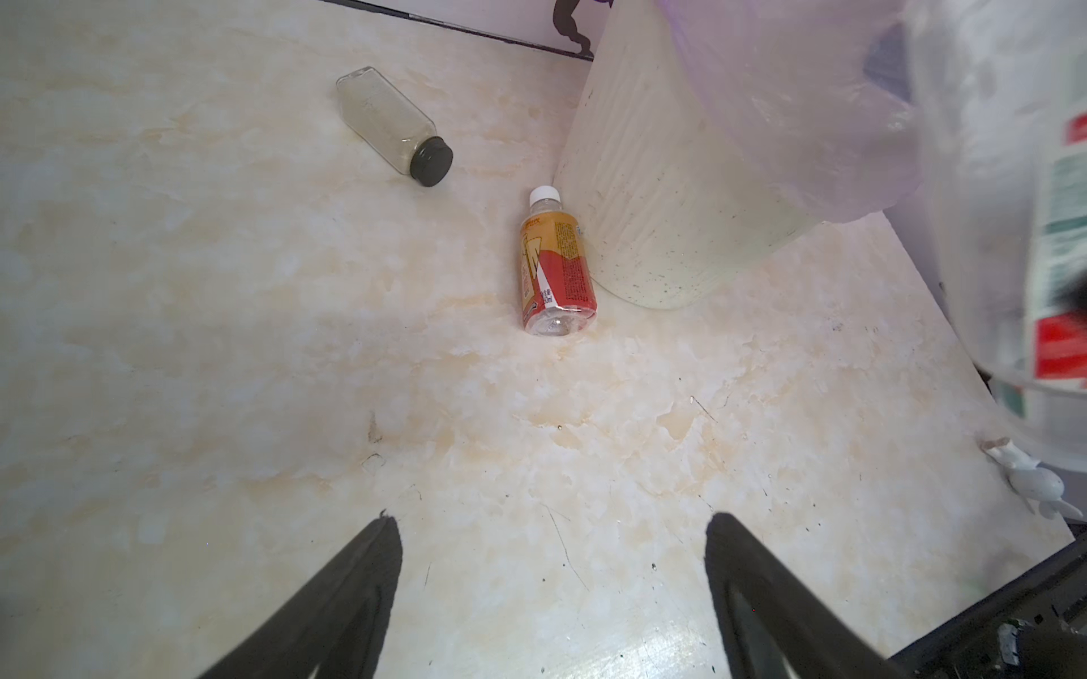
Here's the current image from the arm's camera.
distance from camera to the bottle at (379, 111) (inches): 13.2
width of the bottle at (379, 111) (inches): 2.0
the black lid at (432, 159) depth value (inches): 13.4
